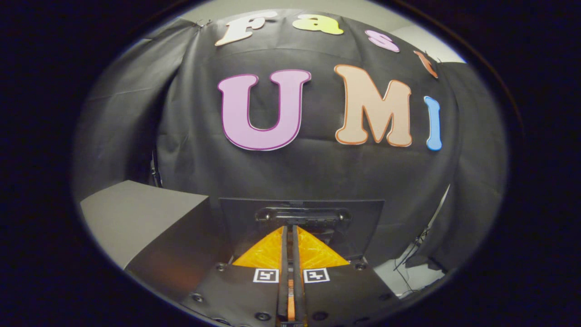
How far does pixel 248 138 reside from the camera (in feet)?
1.464

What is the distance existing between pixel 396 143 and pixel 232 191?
61.5 cm

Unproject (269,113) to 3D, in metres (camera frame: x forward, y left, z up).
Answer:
(0.414, 0.074, 0.194)

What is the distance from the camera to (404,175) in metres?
0.460

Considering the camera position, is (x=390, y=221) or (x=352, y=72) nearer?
(x=352, y=72)

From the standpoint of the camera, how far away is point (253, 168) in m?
0.480

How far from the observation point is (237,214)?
0.283 meters

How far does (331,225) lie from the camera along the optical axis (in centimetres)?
27.1

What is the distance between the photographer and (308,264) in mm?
80

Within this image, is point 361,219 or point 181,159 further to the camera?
point 181,159

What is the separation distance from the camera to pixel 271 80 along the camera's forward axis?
36.8 centimetres

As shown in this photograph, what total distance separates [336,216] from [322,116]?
0.305 m

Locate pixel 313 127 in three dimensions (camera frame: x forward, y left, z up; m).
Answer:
(0.409, -0.054, 0.139)

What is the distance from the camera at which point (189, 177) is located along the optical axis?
49.0cm

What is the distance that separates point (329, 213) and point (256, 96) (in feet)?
1.388

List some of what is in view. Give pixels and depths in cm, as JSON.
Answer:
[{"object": "dark raised washing machine lid", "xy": [363, 217], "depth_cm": 27.4}]

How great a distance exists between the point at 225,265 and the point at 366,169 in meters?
0.480

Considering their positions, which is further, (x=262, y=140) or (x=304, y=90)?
(x=262, y=140)
